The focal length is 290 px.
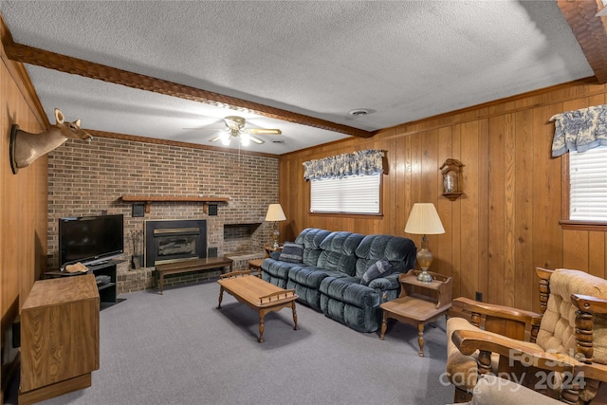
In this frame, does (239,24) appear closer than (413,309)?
Yes

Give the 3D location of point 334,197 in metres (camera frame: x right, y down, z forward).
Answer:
(0.55, -0.08, 5.15)

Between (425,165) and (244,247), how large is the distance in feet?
13.1

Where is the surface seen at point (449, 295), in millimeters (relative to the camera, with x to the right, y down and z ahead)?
(1589, 1014, 3150)

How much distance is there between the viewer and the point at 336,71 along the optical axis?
93.6 inches

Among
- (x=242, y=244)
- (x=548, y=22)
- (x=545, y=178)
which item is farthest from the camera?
(x=242, y=244)

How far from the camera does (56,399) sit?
208cm

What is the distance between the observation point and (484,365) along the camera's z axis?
1.59m

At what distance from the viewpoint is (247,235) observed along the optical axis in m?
6.22

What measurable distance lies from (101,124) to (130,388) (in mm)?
3420

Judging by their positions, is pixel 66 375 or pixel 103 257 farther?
pixel 103 257

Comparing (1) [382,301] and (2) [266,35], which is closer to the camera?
(2) [266,35]

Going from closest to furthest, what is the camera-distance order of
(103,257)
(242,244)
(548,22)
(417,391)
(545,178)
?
1. (548,22)
2. (417,391)
3. (545,178)
4. (103,257)
5. (242,244)

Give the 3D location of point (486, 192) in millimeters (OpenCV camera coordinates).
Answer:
(2010, -115, 3178)

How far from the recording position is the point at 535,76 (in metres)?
2.48

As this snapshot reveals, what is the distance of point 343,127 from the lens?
4020 mm

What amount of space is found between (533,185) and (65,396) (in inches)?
172

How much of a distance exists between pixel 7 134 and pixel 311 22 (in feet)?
7.26

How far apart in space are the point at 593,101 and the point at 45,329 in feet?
15.6

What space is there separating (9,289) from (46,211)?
2410 millimetres

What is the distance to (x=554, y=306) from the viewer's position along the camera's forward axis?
1.94 m

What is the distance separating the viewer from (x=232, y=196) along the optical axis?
579 cm

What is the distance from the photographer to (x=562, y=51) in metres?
2.07
